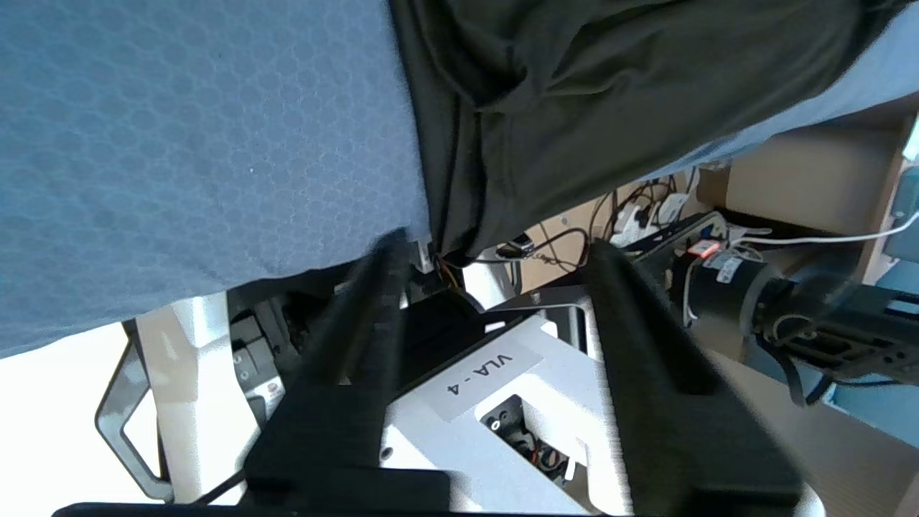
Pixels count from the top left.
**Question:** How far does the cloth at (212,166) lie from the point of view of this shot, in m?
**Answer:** I'd say 0.158 m.

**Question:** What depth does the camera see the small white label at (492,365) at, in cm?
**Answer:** Close to 38.3 cm.

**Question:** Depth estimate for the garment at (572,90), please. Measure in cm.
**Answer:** Roughly 21.4 cm from the viewpoint.

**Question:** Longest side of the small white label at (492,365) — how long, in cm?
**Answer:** 9.3 cm or so.

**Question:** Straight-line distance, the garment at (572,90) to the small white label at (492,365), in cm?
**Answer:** About 23.6 cm apart.

